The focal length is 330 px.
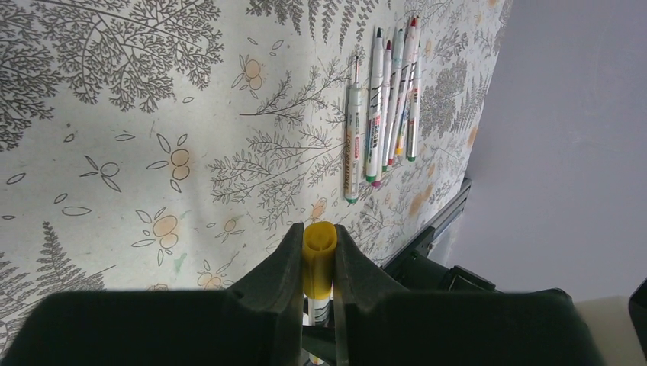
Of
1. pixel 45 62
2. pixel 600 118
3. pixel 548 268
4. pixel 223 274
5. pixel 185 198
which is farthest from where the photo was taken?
pixel 548 268

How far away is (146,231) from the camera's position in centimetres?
16.0

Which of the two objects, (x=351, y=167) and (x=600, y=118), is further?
(x=600, y=118)

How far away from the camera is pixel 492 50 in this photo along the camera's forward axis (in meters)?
0.512

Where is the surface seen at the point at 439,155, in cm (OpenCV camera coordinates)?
(16.9, -4.6, 48.4)

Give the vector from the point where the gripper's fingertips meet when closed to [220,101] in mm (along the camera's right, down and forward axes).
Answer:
(-52, -62, 19)

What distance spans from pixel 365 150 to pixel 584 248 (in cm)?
56.8

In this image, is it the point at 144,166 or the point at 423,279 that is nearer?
the point at 144,166

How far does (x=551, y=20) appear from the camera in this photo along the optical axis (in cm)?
52.3

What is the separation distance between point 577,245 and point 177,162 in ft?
2.385

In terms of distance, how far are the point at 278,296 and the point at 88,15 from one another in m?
0.121

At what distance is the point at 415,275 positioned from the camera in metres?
0.481

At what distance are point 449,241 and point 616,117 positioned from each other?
1.213 ft

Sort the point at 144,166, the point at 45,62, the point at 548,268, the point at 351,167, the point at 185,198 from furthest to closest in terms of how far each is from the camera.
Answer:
the point at 548,268 → the point at 351,167 → the point at 185,198 → the point at 144,166 → the point at 45,62

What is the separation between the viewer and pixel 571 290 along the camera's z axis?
2.134 feet

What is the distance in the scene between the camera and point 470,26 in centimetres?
40.3

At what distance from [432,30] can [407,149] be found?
127 millimetres

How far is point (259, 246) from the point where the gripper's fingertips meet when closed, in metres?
0.098

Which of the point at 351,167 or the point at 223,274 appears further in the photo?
the point at 351,167

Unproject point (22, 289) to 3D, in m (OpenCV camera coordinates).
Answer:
(-0.119, 0.040, 0.128)

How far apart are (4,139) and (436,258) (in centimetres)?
69.0

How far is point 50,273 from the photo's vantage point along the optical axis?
5.25 inches

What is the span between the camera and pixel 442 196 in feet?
1.880

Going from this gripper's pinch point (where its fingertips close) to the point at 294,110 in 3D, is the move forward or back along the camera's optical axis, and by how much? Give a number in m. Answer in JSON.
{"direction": "forward", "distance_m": 0.064}

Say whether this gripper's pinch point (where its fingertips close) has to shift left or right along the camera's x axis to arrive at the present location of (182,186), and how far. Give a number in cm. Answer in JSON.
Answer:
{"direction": "left", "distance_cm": 7.1}

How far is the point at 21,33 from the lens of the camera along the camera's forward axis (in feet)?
0.341

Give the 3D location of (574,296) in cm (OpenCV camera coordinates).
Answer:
(50.1, 22.2, 65.1)
